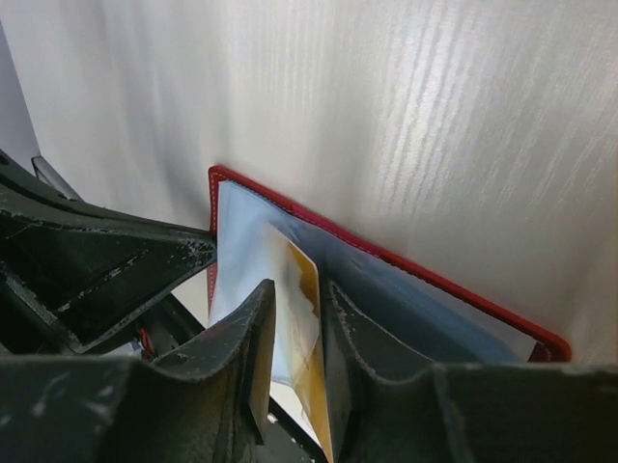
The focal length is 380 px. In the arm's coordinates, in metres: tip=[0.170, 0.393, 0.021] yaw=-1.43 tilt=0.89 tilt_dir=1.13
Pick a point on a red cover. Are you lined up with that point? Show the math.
Red cover: pixel (552, 347)
Going straight down, the gripper lands at: (299, 285)
Error right in the image ≈ 0.083 m
Error up in the image ≈ 0.015 m, ignoring height (the point only appears below the landing spot because of the viewpoint)
Image right, in the arm's axes = (cos(yaw), sin(yaw)) = (cos(-1.43), sin(-1.43)) = (0.140, -0.990)
Image up, in the arm's axes = (-sin(yaw), cos(yaw)) = (0.990, 0.140)
Move = error right × image right + error up × image up = 0.083 × (0.140, -0.990) + 0.015 × (0.990, 0.140) = (0.026, -0.080) m
Goal = tip + move = (0.170, 0.393) + (0.026, -0.080) = (0.196, 0.313) m
Distance to move = √(0.026² + (-0.080)²) = 0.084 m
Lined up (within 0.02 m)? 0.084 ≥ 0.02, so no
